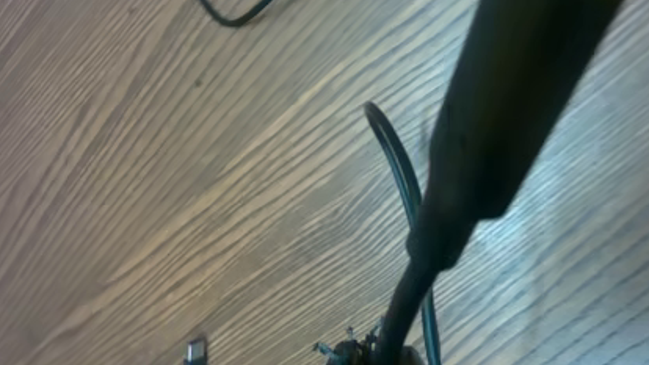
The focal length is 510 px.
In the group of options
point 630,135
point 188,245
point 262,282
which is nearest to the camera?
point 630,135

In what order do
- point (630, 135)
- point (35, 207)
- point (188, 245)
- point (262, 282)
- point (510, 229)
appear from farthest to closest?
point (35, 207), point (188, 245), point (262, 282), point (510, 229), point (630, 135)

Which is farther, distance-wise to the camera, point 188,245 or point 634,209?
point 188,245

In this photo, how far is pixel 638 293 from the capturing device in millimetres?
251

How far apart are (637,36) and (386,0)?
0.143m

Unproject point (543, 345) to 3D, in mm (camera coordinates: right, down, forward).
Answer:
(124, 93, 275)

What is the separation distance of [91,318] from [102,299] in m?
0.020

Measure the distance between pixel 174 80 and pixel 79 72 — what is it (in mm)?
93

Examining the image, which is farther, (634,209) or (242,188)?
(242,188)

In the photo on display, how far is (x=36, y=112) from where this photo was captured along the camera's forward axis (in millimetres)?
443

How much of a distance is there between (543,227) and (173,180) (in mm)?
258

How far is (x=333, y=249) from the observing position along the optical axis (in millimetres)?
331

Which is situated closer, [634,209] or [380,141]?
[634,209]

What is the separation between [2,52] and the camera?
0.457 m

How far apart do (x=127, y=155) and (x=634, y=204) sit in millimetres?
347

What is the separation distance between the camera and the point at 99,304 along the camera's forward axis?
1.390ft

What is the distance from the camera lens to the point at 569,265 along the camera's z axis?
26.7 cm

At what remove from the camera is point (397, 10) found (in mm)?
304

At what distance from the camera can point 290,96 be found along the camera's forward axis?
1.112 ft

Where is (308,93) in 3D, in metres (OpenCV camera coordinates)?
(-0.009, -0.058, 0.334)

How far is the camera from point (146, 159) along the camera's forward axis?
39.5 cm

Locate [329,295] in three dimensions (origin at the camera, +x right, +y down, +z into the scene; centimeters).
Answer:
(0.5, 7.4, 33.4)

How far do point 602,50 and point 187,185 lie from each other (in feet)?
0.935
